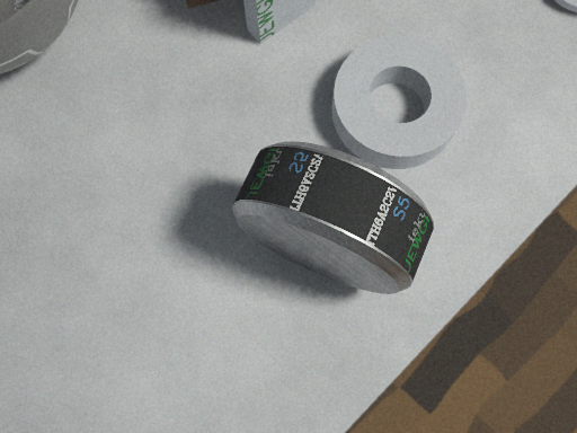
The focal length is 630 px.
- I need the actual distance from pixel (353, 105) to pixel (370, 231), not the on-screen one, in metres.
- 0.103m
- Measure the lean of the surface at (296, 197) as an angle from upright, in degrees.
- 72°
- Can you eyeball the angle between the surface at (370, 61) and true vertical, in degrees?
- 90°
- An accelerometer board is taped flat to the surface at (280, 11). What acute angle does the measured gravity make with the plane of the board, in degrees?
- 0°
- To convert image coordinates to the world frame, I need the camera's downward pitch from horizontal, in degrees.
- 75°
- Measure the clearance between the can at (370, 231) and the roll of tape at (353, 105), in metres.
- 0.031m
